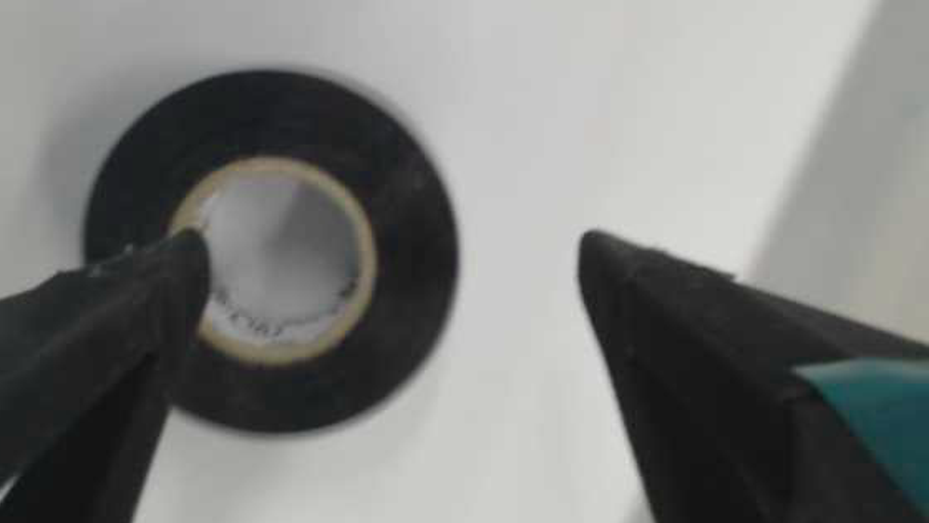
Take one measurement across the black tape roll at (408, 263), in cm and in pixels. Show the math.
True span ≈ 6.7 cm
Edge pixels: (184, 87), (377, 403)
Span in the image = sqrt((377 - 184)^2 + (403 - 87)^2) = 370 px
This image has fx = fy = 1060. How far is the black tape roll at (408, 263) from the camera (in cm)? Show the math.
Distance = focal length * true span / span in the image = 1060 * 6.7 / 370 = 19.2 cm
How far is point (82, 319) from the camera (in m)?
0.117
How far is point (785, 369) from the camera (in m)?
0.103
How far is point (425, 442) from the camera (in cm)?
21.9
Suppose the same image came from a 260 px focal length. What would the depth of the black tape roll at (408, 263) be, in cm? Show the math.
Distance = focal length * true span / span in the image = 260 * 6.7 / 370 = 4.7 cm
